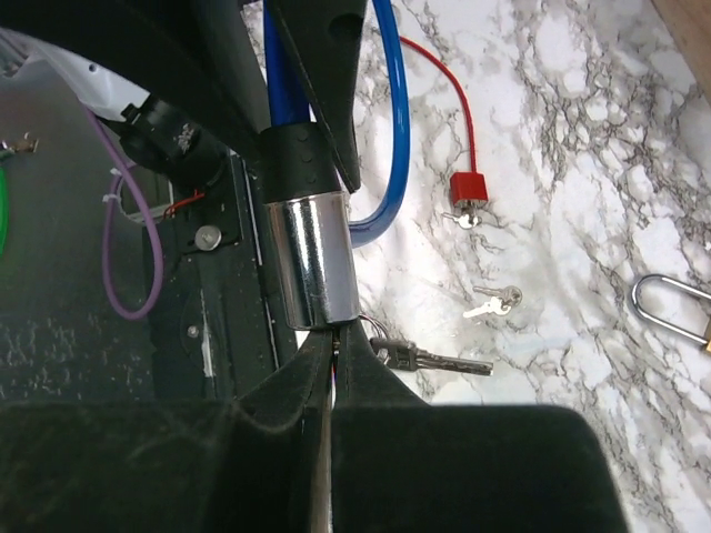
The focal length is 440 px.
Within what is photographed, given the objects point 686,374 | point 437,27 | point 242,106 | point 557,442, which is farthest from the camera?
point 437,27

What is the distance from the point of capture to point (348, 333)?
0.401 feet

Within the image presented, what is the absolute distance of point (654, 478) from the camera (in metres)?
0.353

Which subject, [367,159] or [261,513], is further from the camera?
[367,159]

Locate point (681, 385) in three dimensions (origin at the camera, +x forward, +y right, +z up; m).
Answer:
(0.370, 0.277, -0.100)

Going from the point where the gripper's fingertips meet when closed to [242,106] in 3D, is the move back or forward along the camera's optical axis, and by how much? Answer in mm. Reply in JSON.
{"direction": "back", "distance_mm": 29}

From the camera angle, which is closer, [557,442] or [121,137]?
[557,442]

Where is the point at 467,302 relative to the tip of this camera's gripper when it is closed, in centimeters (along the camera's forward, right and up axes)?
(26.8, 11.0, -1.3)

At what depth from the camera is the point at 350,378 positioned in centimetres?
9.0

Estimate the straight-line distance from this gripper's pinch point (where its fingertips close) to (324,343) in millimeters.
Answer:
35

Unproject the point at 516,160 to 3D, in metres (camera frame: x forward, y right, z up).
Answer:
(0.455, 0.165, 0.114)

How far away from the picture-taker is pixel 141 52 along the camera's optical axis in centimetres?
8.7

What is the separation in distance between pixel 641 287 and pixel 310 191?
0.390 meters

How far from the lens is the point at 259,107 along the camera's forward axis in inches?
5.46

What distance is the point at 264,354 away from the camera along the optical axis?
432 millimetres

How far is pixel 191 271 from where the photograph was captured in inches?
18.32

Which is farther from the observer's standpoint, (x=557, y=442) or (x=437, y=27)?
(x=437, y=27)

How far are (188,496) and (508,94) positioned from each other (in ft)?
1.730

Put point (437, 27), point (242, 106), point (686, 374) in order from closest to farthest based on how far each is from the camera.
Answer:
1. point (242, 106)
2. point (686, 374)
3. point (437, 27)

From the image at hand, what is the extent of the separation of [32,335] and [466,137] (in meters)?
0.520

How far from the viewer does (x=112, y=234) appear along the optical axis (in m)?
0.494

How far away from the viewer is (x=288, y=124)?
126 mm

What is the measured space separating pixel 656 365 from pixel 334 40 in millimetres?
410

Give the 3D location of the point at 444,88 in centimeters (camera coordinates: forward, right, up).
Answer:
(49.5, 9.8, 20.6)

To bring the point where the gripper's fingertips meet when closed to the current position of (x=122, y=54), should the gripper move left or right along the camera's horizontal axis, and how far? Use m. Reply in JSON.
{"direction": "left", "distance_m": 0.041}

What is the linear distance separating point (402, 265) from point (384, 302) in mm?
41

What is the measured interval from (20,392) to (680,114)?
74.7 cm
